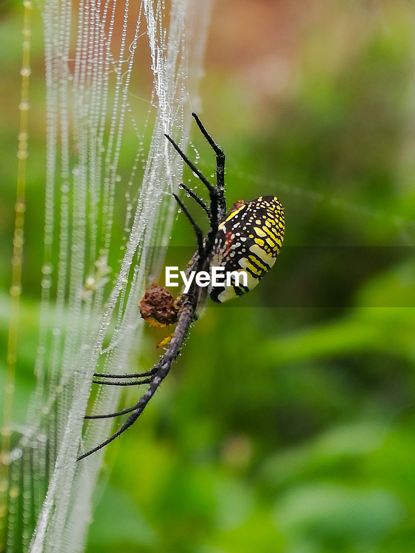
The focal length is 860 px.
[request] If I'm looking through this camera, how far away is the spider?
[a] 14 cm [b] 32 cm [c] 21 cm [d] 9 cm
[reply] [a]
